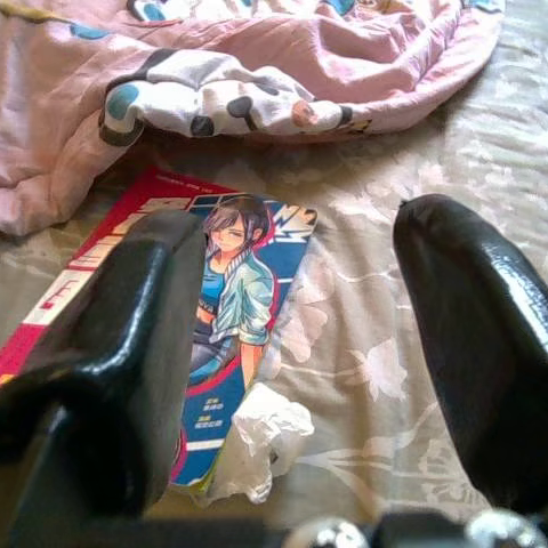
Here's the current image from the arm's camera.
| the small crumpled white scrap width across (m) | 0.034 |
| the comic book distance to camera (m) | 0.291 |
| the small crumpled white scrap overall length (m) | 0.054 |
